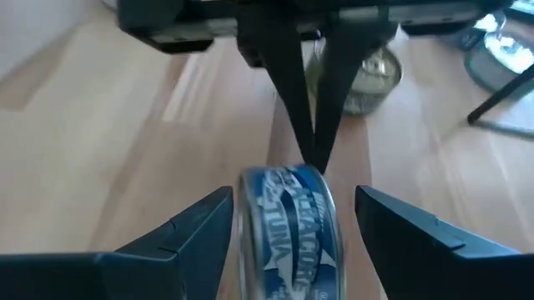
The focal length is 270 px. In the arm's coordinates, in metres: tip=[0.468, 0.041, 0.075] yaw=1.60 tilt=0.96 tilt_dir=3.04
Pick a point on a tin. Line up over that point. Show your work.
Tin: pixel (292, 267)
Going straight down, the gripper lands at: (299, 197)
Offset right in the image ≈ -0.004 m
Offset up in the image ≈ -0.026 m
Image right, in the arm's axes = (cos(yaw), sin(yaw)) = (cos(1.60), sin(1.60)) = (-0.029, 1.000)
Image up, in the arm's axes = (-sin(yaw), cos(yaw)) = (-1.000, -0.029)
Move = offset right × image right + offset up × image up = -0.004 × (-0.029, 1.000) + (-0.026) × (-1.000, -0.029) = (0.026, -0.003) m
Goal = tip + move = (0.468, 0.041) + (0.026, -0.003) = (0.494, 0.038) m
Length of the move = √(0.026² + (-0.003)²) = 0.026 m
Lined up before the move (within 0.02 m)? 0.026 ≥ 0.02, so no
